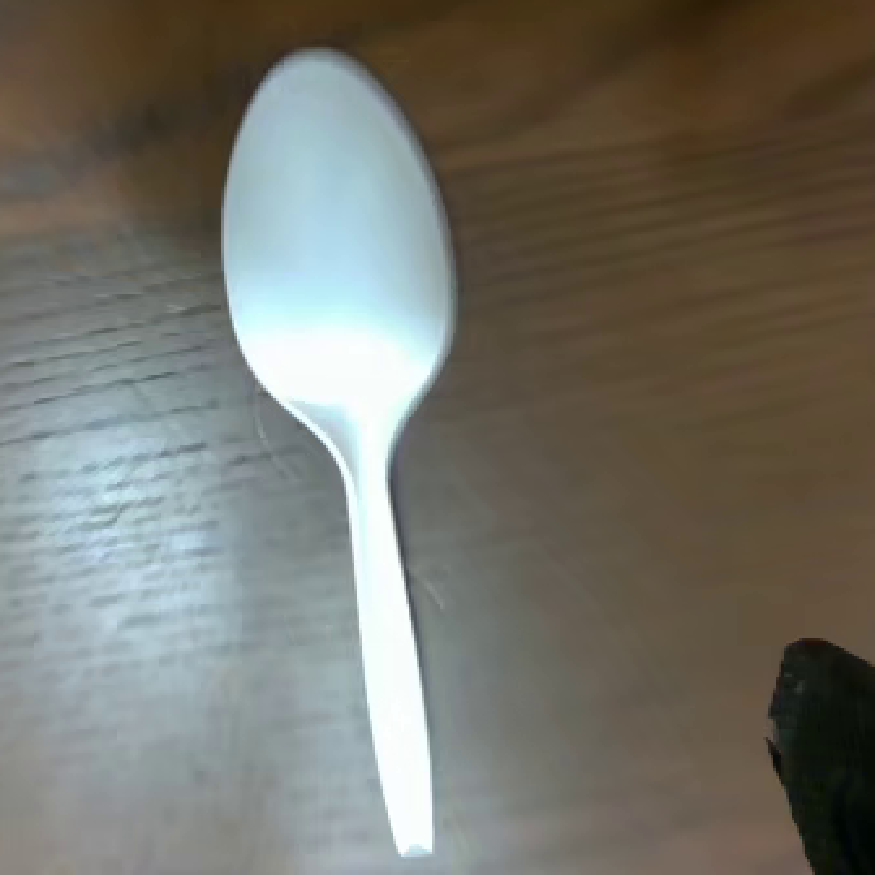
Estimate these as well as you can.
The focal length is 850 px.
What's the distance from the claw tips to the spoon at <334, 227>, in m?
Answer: 0.08 m
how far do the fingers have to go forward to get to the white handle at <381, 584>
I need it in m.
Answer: 0.07 m
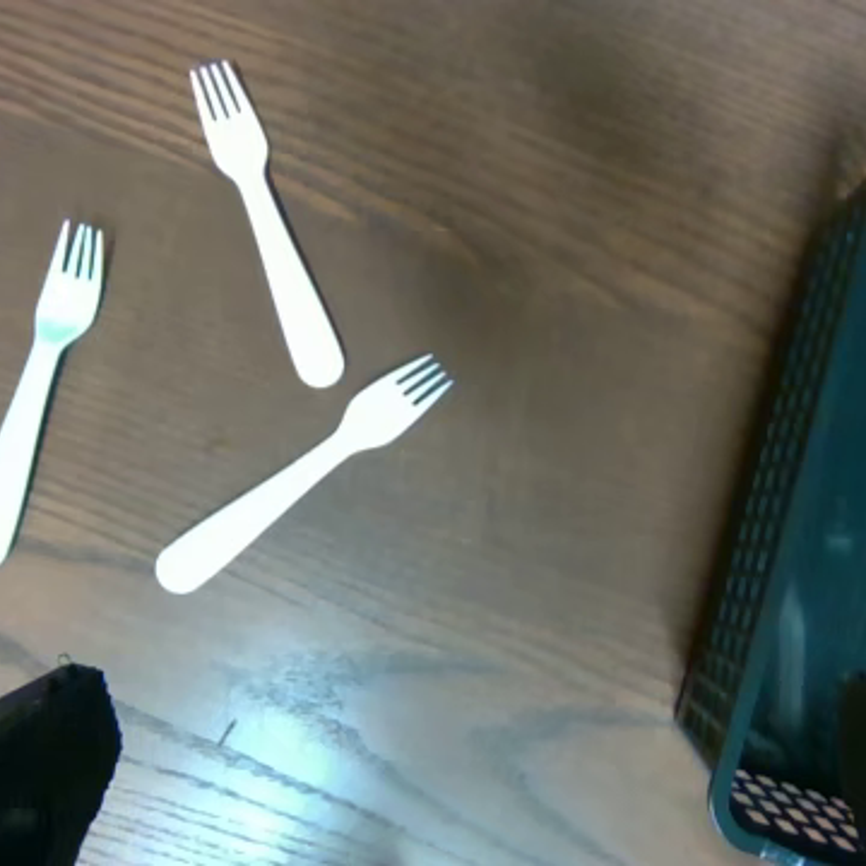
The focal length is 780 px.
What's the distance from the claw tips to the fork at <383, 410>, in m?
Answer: 0.28 m
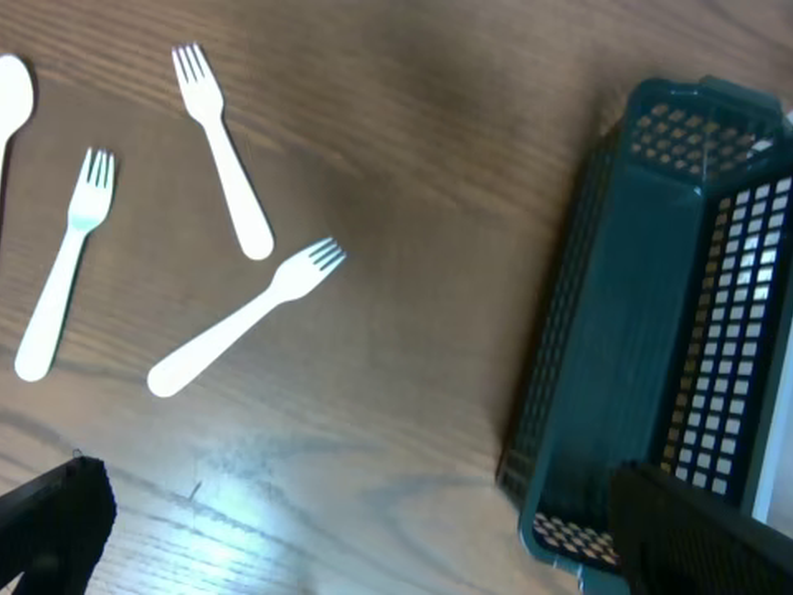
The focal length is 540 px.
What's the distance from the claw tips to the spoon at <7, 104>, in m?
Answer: 0.41 m
